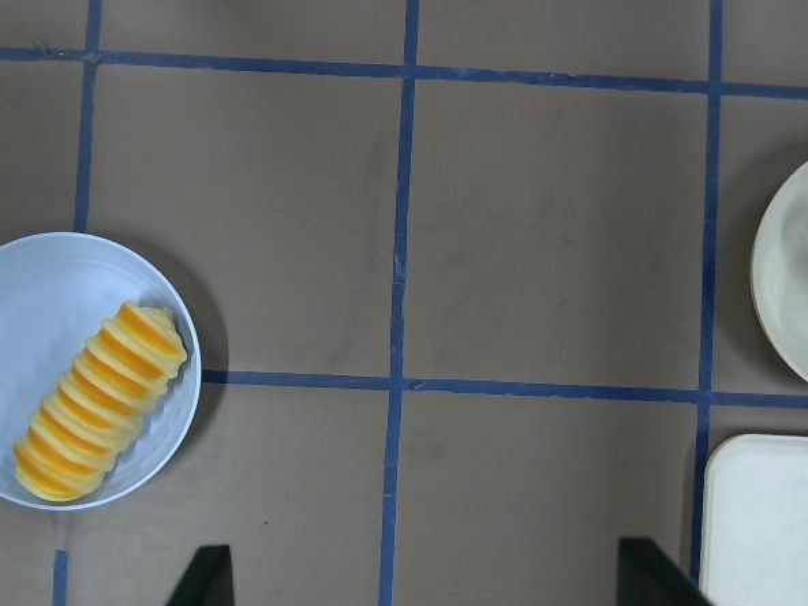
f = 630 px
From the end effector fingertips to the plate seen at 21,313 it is 0.43 m.
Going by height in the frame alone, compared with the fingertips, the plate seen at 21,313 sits higher.
